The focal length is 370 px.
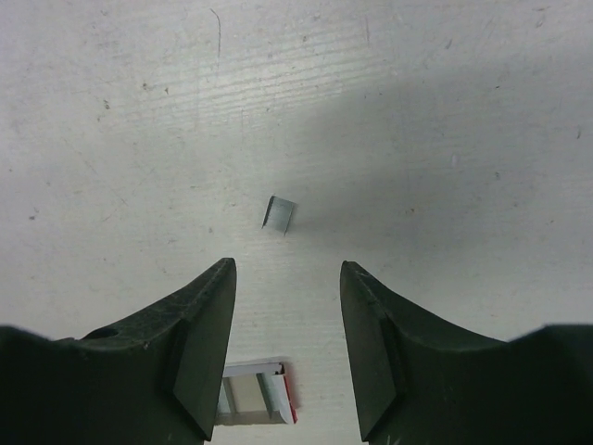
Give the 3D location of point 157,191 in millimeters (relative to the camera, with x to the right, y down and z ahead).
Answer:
(-74, -16, 197)

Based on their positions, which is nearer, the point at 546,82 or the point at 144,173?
the point at 546,82

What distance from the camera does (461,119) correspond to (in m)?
0.167

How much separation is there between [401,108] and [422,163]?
2.8cm

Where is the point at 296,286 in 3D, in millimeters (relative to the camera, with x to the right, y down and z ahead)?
(1, 37, 204)

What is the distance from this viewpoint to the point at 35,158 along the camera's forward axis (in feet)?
0.654

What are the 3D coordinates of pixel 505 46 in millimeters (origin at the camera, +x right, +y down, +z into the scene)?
(91, -76, 156)

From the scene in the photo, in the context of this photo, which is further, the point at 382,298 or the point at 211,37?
the point at 211,37

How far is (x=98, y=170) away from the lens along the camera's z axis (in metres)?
0.197

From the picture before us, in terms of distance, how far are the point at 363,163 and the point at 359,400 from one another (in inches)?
4.31

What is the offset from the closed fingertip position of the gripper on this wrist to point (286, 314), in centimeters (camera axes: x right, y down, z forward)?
(-0.2, 3.5, 6.1)

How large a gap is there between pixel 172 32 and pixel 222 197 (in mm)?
82

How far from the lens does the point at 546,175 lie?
6.71 inches

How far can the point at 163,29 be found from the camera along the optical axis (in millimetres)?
171

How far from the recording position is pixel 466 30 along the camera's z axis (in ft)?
0.513

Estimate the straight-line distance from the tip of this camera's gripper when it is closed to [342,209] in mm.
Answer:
53

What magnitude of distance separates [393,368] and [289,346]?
0.152 metres

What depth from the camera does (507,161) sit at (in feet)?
0.560

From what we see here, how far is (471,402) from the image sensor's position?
0.049 m

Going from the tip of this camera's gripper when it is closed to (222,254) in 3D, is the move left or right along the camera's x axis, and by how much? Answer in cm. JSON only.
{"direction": "left", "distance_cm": 3.7}

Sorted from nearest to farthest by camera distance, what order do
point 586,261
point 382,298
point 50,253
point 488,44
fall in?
1. point 382,298
2. point 488,44
3. point 586,261
4. point 50,253

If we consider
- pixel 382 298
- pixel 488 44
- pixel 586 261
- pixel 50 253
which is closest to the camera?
pixel 382 298

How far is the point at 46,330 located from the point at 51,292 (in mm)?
30

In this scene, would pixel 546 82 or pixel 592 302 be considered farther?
pixel 592 302

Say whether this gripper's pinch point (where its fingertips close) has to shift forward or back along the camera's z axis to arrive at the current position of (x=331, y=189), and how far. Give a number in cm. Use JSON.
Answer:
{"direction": "forward", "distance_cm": 3.6}

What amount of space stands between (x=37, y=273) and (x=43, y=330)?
0.042 metres

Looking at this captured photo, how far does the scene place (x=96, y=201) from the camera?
0.203 metres
